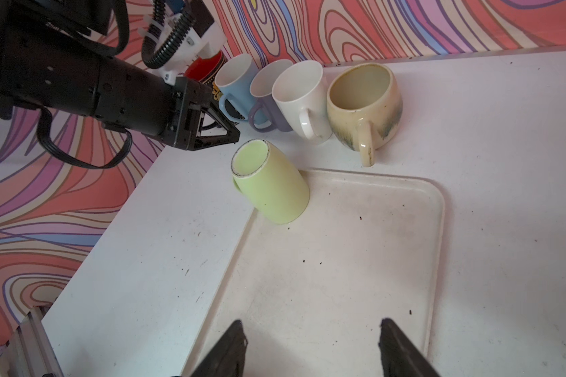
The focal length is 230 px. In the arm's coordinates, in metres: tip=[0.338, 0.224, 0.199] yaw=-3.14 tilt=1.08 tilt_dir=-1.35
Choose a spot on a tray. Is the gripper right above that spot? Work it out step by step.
Tray: pixel (324, 274)
Going straight down, the gripper lands at: (370, 345)
Offset right in the image ≈ -0.046 m
Offset up in the image ≈ 0.074 m
Image right, in the arm's axes = (cos(yaw), sin(yaw)) = (cos(-3.14), sin(-3.14)) = (-1.000, -0.002)
Image up, in the arm's axes = (-sin(yaw), cos(yaw)) = (0.002, -1.000)
Move = offset right × image right + offset up × image up = -0.046 × (-1.000, -0.002) + 0.074 × (0.002, -1.000) = (0.046, -0.074) m
New position = tip + move = (0.338, 0.224) + (0.046, -0.074) = (0.384, 0.150) m
Length of the move = √(0.046² + (-0.074)²) = 0.087 m
Lined up (within 0.02 m)? 0.087 ≥ 0.02, so no
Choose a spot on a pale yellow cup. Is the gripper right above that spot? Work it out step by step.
Pale yellow cup: pixel (268, 178)
Going straight down, the gripper lands at: (370, 345)
Offset right in the image ≈ -0.085 m
Offset up in the image ≈ 0.164 m
Image right, in the arm's axes = (cos(yaw), sin(yaw)) = (cos(-3.14), sin(-3.14)) = (-1.000, -0.002)
Image up, in the arm's axes = (-sin(yaw), cos(yaw)) = (0.002, -1.000)
Move = offset right × image right + offset up × image up = -0.085 × (-1.000, -0.002) + 0.164 × (0.002, -1.000) = (0.085, -0.164) m
New position = tip + move = (0.338, 0.224) + (0.085, -0.164) = (0.423, 0.060) m
Length of the move = √(0.085² + (-0.164)²) = 0.185 m
Lined up (within 0.02 m)? 0.185 ≥ 0.02, so no
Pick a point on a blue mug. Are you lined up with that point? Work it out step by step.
Blue mug: pixel (234, 92)
Going straight down, the gripper lands at: (370, 345)
Offset right in the image ≈ -0.173 m
Offset up in the image ≈ 0.373 m
Image right, in the arm's axes = (cos(yaw), sin(yaw)) = (cos(-3.14), sin(-3.14)) = (-1.000, -0.002)
Image up, in the arm's axes = (-sin(yaw), cos(yaw)) = (0.002, -1.000)
Move = offset right × image right + offset up × image up = -0.173 × (-1.000, -0.002) + 0.373 × (0.002, -1.000) = (0.174, -0.373) m
New position = tip + move = (0.338, 0.224) + (0.174, -0.373) = (0.512, -0.149) m
Length of the move = √(0.174² + (-0.373)²) = 0.412 m
Lined up (within 0.02 m)? 0.412 ≥ 0.02, so no
